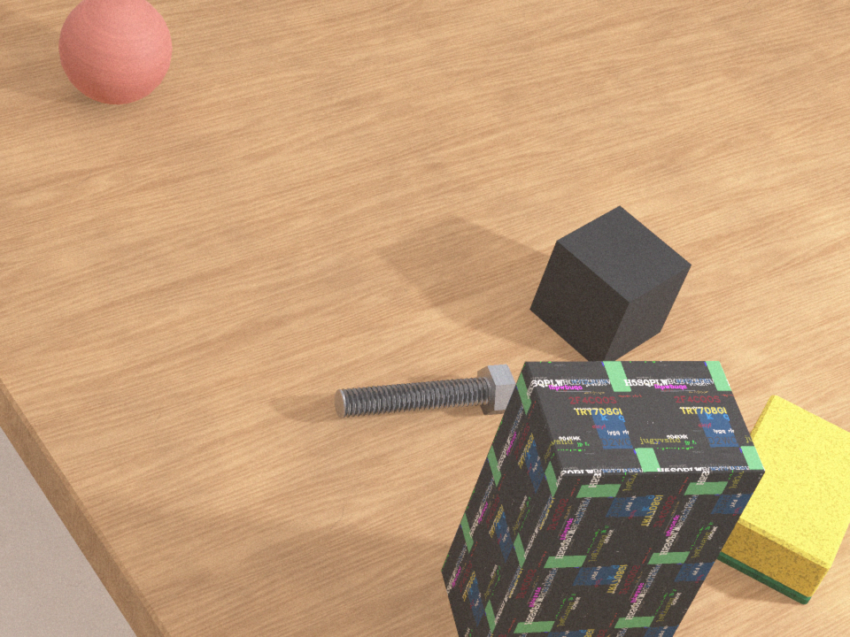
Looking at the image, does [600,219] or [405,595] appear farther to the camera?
[600,219]

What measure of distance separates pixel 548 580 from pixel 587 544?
29mm

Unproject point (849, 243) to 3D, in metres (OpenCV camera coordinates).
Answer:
(0.272, -0.048, 1.247)

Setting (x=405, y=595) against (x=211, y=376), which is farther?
(x=211, y=376)

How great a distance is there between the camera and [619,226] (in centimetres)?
111.6

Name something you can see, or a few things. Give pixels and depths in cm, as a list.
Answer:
- bolt [431,395]: 104.4 cm
- ball [115,49]: 112.4 cm

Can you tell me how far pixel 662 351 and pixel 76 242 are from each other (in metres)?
0.343

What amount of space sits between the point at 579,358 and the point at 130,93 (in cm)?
30.6

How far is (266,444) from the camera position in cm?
101.4

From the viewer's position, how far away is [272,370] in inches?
41.42

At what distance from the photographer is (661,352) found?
3.722 feet

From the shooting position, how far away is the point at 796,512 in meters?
1.021

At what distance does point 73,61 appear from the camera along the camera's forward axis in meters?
1.133

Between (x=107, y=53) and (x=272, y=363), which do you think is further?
(x=107, y=53)

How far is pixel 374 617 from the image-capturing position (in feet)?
3.129

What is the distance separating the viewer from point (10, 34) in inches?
47.04

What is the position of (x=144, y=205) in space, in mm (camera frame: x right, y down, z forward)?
(-161, -65, 1117)

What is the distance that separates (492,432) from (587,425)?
20.8cm
